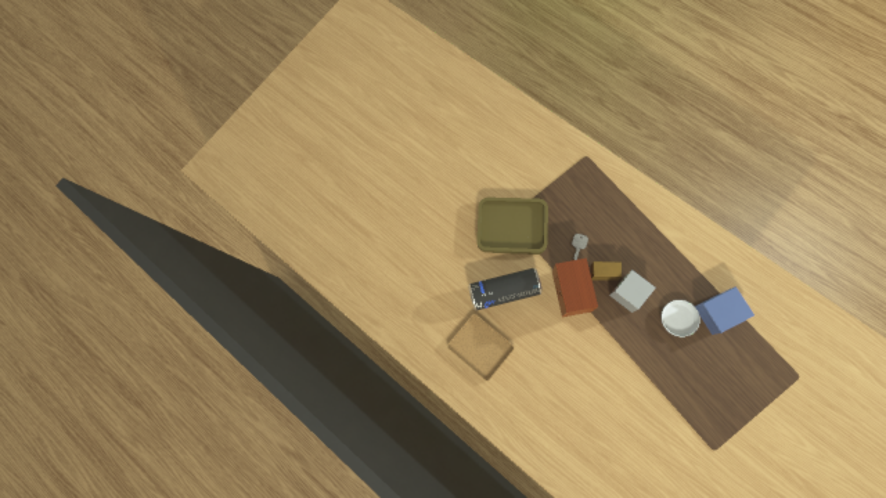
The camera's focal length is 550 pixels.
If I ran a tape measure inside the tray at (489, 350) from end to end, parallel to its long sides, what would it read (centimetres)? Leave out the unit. 10
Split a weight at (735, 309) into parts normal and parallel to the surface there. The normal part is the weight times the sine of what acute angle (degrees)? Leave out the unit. 90
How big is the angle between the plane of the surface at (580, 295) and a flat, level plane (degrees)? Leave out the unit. 0
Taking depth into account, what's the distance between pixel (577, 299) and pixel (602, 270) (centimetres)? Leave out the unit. 9
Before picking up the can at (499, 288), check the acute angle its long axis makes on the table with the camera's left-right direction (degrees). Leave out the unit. 13
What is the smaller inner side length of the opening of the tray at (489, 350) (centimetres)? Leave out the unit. 8
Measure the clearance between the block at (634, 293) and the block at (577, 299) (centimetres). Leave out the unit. 4
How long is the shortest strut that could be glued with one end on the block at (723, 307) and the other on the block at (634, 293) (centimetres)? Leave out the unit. 9
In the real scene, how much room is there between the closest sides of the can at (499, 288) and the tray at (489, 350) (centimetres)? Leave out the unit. 1
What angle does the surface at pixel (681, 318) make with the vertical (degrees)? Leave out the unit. 90
